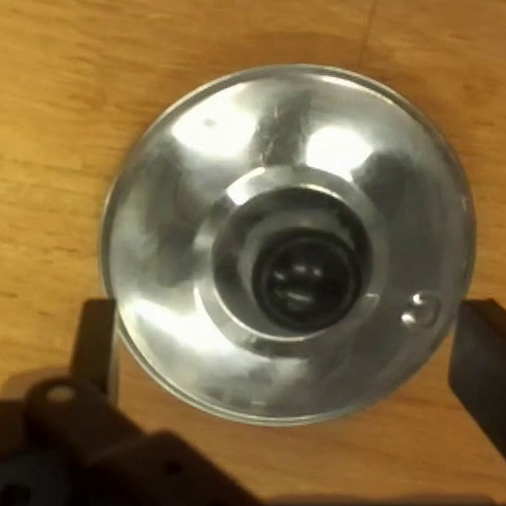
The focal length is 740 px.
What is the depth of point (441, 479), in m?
0.214
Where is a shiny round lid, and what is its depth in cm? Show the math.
Pixel: (287, 233)
Edge pixels: (229, 75), (348, 411)
Size in the image = √((348 − 229)² + (411 − 75)²) = 356 px
Actual size ≈ 9.2 cm
Distance = focal length × actual size ÷ size in the image = 740 × 9.2 ÷ 356 = 19.1 cm
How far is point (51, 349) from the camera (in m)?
0.204
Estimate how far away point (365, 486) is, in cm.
21.5
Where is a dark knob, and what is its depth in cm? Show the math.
Pixel: (304, 269)
Edge pixels: (253, 280), (360, 280)
Size in the image = 360 − 253 = 107 px
Actual size ≈ 2.5 cm
Distance = focal length × actual size ÷ size in the image = 740 × 2.5 ÷ 107 = 17.3 cm
